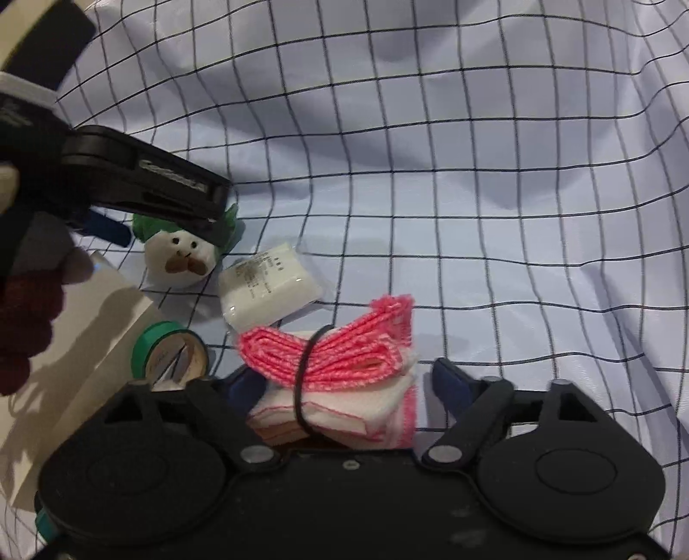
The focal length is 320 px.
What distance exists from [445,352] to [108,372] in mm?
190

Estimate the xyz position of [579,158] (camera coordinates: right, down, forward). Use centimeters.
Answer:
(16.5, -9.2, 17.8)

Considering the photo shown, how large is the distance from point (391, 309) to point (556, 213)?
0.573 feet

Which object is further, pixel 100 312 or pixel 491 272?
pixel 491 272

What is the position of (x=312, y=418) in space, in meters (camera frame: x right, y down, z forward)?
(-0.013, 0.044, 0.100)

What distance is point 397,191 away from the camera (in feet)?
0.778

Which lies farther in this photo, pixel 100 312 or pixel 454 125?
pixel 454 125

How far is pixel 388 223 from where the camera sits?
238 millimetres

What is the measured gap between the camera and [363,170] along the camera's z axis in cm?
23.4

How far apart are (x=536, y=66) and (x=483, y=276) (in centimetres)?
15.4

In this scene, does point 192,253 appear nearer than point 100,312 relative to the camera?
No

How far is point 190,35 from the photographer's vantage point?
0.523 feet

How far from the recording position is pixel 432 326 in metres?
0.189

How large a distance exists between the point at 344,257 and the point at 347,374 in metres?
0.132

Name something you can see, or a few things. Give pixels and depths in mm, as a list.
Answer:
- checked sheet (474, 172): 214 mm
- wrapped white packet (269, 284): 189 mm

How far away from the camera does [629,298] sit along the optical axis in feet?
0.509

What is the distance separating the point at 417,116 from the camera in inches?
7.97

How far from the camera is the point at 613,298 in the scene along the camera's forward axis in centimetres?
17.0
